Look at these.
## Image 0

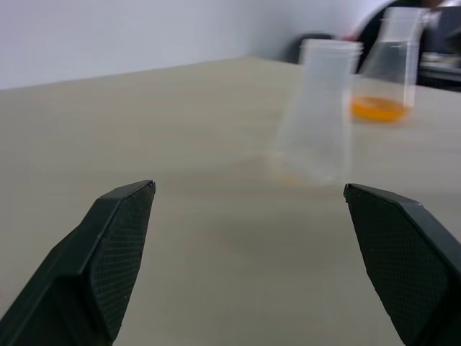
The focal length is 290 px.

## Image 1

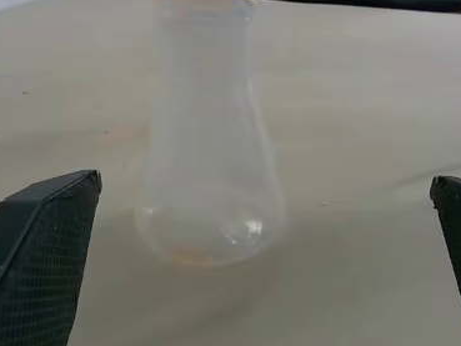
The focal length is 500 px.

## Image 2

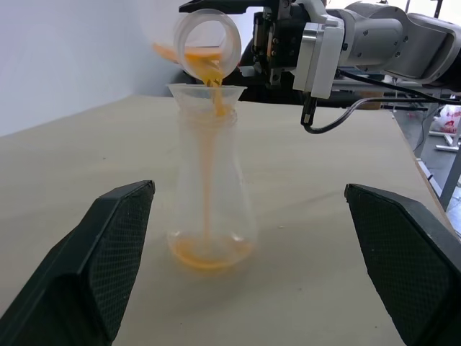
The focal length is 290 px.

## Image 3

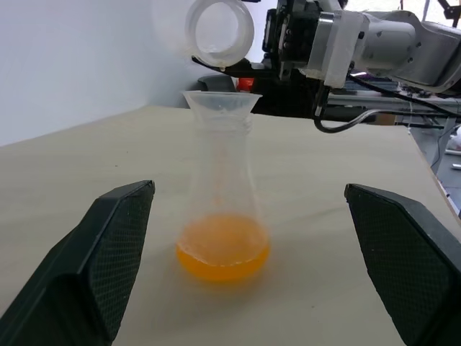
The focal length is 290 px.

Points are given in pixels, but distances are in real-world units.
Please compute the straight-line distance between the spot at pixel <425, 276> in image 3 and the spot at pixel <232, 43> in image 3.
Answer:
roughly 21.8 centimetres
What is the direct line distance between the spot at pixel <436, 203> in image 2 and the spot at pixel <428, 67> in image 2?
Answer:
roughly 17.5 centimetres
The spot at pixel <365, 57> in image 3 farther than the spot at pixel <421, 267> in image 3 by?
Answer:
roughly 18.1 centimetres
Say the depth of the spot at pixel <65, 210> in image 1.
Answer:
roughly 8.3 centimetres
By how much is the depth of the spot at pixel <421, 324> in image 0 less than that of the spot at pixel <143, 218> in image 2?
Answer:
2.7 centimetres
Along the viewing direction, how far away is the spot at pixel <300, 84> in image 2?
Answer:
roughly 22.5 centimetres
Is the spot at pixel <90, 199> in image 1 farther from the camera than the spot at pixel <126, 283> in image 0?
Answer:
yes
